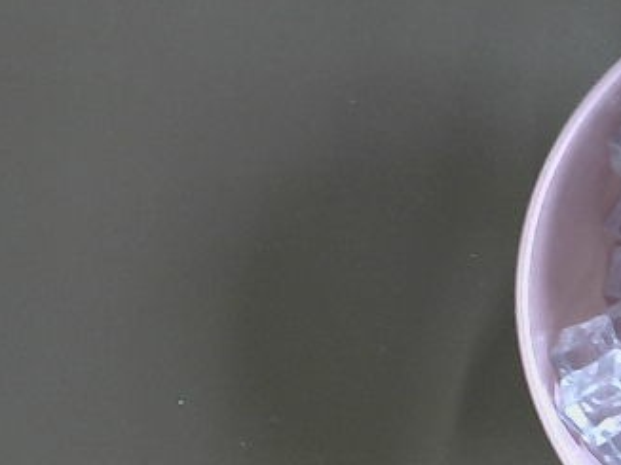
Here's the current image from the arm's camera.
[request] What depth does the camera see the point at [439, 109] at? No need to be exact.
[reply] about 370 mm
[request] What is the depth value of the point at [557, 285]? No need to be exact.
[reply] about 311 mm
[request] what is distance of the point at [35, 452] to the camera
No need to be exact.
[reply] about 387 mm
